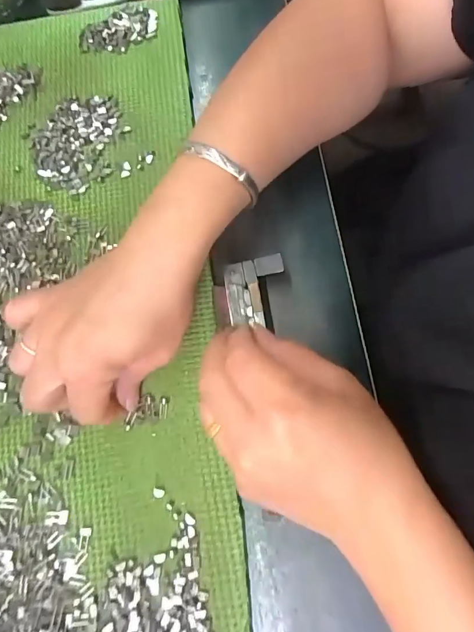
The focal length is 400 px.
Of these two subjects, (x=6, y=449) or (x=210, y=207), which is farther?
(x=6, y=449)

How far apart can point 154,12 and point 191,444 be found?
34.1cm

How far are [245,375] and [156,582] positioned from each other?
148 mm

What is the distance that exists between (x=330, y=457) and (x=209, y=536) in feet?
0.387

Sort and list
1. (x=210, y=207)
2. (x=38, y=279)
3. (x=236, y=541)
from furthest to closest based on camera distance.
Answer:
(x=38, y=279)
(x=236, y=541)
(x=210, y=207)

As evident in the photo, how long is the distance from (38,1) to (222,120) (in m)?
0.282

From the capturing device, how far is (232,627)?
25.1 centimetres

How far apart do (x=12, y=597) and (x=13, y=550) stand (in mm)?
23

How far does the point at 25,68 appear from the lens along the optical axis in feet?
1.048

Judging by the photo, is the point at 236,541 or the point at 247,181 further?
the point at 236,541

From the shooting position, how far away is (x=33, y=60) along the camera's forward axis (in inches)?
12.61

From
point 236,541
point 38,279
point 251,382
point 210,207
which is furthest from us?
point 38,279

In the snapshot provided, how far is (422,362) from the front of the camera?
0.600 feet

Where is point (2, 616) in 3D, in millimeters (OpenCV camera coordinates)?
(-132, 167, 262)

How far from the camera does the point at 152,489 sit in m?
0.264

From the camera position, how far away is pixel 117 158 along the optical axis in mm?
296

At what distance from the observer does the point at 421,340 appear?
0.183m

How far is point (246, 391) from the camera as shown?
186mm

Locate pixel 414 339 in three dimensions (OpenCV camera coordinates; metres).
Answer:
(0.082, 0.009, 0.186)

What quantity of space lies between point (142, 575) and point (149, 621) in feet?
0.073

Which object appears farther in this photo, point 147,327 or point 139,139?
point 139,139

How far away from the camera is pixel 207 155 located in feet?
0.696

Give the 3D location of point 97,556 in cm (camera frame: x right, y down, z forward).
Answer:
(-8.1, 13.8, 26.3)
